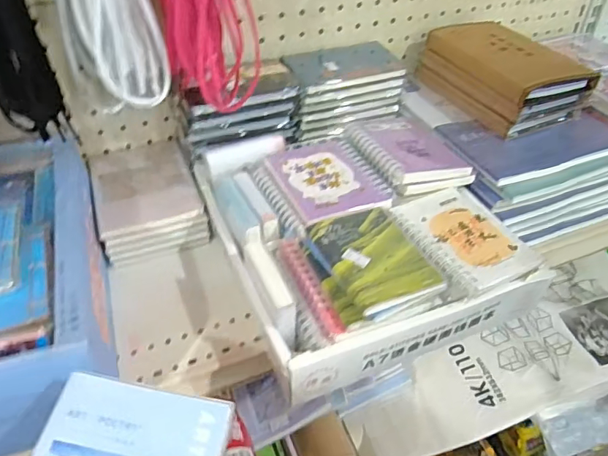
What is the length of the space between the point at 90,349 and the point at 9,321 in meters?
0.072

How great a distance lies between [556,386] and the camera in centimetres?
59.8

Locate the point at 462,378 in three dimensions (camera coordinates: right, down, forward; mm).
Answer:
(203, 193, 623)

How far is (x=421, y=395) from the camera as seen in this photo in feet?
2.004

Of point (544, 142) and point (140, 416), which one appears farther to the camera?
point (544, 142)

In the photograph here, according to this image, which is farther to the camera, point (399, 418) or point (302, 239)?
point (399, 418)

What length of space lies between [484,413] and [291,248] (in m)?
0.344

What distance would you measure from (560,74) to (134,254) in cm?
49.0

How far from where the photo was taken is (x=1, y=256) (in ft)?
1.269

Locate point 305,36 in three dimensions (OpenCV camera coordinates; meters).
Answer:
(0.002, -0.225, 0.598)

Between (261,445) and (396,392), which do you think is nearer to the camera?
(261,445)

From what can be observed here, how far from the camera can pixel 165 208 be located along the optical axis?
513 millimetres

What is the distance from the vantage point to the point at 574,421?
2.048 ft

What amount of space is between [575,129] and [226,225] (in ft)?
1.346

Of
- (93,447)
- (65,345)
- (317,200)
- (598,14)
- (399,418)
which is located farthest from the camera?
(598,14)

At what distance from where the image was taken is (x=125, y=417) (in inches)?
11.50

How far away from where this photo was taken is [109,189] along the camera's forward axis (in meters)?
0.537

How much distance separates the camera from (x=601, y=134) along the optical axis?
560mm

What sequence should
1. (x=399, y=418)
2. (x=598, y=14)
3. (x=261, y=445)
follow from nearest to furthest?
(x=261, y=445) → (x=399, y=418) → (x=598, y=14)

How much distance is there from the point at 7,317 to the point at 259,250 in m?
0.187

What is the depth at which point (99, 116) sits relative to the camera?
1.823 ft

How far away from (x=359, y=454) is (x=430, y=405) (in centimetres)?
10.6

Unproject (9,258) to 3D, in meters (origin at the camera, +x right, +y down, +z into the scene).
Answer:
(-0.224, 0.024, 0.386)
